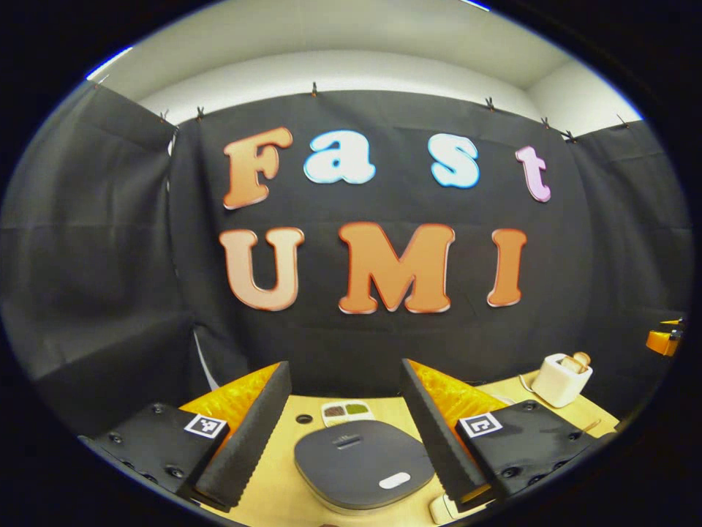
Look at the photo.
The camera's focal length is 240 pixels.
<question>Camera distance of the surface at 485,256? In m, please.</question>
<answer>0.697 m.</answer>
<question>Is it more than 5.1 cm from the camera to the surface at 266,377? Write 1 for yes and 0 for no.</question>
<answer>1</answer>
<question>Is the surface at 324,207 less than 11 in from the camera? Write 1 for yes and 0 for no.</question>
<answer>0</answer>
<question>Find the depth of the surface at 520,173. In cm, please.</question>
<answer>67.5 cm.</answer>
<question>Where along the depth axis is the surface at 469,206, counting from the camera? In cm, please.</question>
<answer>68.3 cm.</answer>
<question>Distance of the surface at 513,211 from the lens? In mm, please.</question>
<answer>685 mm.</answer>
